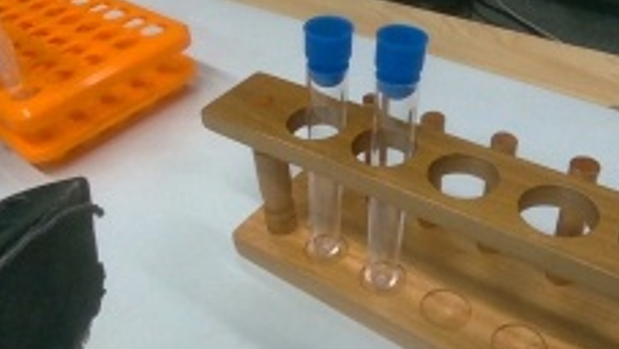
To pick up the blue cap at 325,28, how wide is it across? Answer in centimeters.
approximately 1.4 cm

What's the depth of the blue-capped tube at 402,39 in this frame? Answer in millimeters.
approximately 181 mm

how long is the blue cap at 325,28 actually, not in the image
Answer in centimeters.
approximately 2.2 cm

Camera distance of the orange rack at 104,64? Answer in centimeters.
approximately 35.0 cm

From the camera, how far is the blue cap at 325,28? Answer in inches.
approximately 7.5 in

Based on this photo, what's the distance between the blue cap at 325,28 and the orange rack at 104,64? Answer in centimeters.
approximately 20.5 cm

